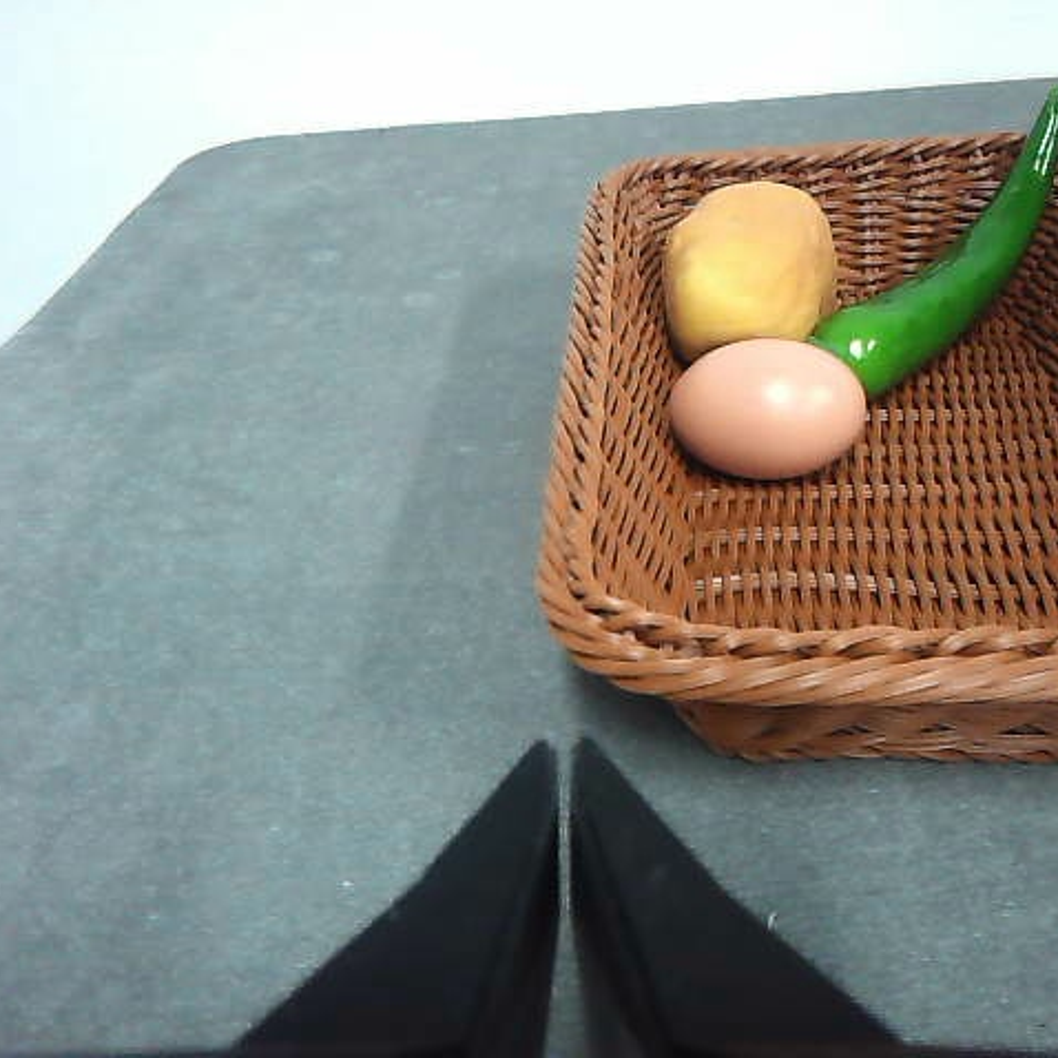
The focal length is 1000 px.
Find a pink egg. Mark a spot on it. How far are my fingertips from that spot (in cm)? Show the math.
Where the fingertips would meet: pixel (573, 769), depth ≈ 12.3 cm
Pink egg: pixel (762, 406), depth ≈ 29.8 cm
Ahead = object depth - fingertip depth = 29.8 - 12.3 = 17.5 cm
Right of the fingertips ≈ 5.8 cm
Down from the fingertips ≈ -6.6 cm
Total distance = √(ahead² + right² + down²) = √(17.5² + 5.8² + (-6.6)²) = 19.6 cm
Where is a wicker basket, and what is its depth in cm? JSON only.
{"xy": [1019, 581], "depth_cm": 28.3}
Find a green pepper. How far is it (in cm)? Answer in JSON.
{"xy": [886, 337], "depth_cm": 33.7}
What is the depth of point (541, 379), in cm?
40.8
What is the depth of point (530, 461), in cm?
36.2
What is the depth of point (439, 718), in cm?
27.1
